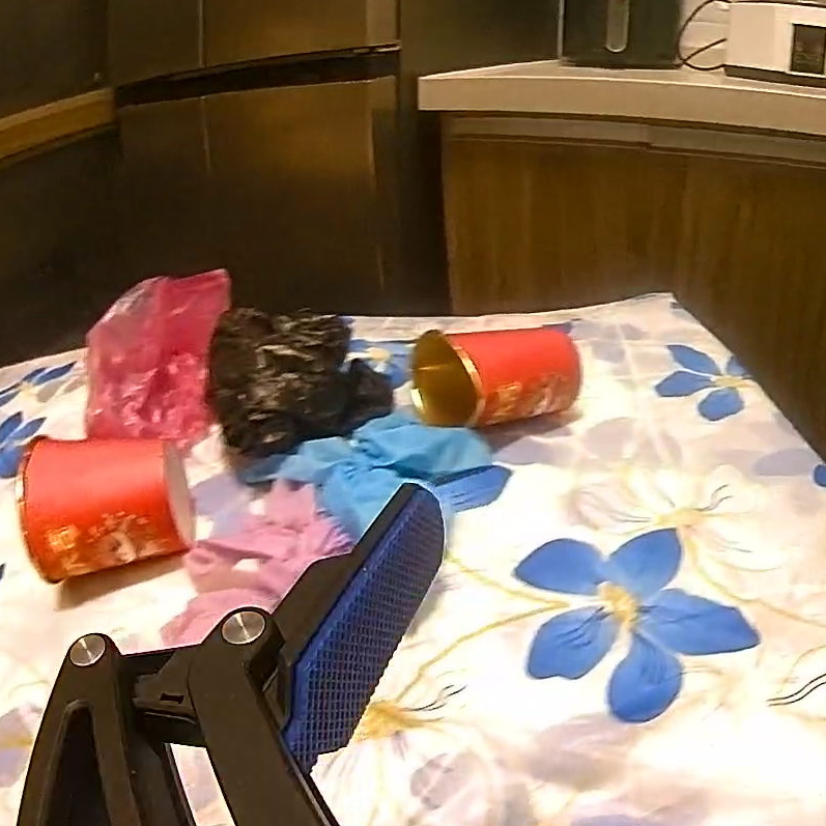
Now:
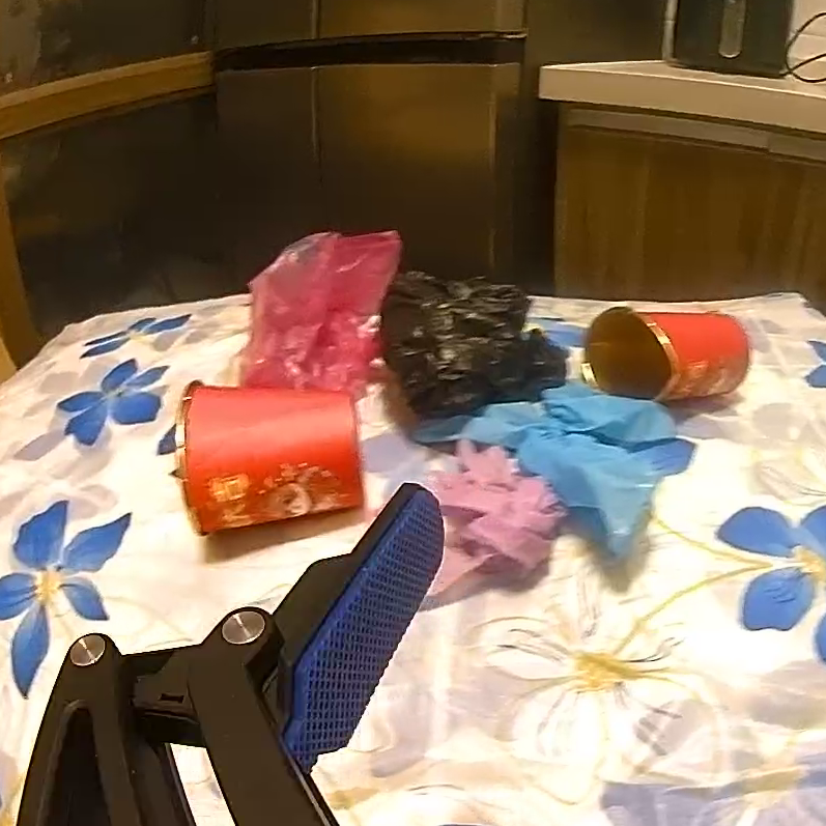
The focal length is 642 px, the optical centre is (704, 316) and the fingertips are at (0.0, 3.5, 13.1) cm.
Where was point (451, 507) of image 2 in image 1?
[244, 550]
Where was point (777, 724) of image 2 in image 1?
[556, 783]
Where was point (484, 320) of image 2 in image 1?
[296, 355]
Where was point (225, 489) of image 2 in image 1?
[58, 540]
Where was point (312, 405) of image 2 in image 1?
[130, 455]
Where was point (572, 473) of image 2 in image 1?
[356, 512]
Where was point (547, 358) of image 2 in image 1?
[372, 387]
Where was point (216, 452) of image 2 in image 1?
[50, 505]
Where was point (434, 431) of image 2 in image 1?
[256, 471]
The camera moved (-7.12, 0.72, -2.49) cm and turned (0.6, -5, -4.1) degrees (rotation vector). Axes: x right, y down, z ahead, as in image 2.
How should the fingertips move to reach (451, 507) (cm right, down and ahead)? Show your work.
Match in image 1: (244, 550)
Lens distortion: too large to triangulate
Estimated depth ≈ 23.4 cm
Right of the camera ≈ -10.1 cm
Down from the camera ≈ 7.6 cm
From the fingertips = (right, down, depth) - fingertips = (-10.1, 7.6, 23.4) - (0.0, 3.5, 13.1) = (-10.1, 4.1, 10.3) cm
Between the fingers? no
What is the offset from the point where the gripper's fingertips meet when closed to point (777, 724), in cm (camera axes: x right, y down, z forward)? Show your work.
Match in image 1: (556, 783)
Lens distortion: too large to triangulate
Estimated depth ≈ 19.2 cm
Right of the camera ≈ 2.6 cm
Down from the camera ≈ 14.4 cm
From the fingertips = (right, down, depth) - fingertips = (2.6, 14.4, 19.2) - (0.0, 3.5, 13.1) = (2.6, 10.9, 6.1) cm
Between the fingers? no
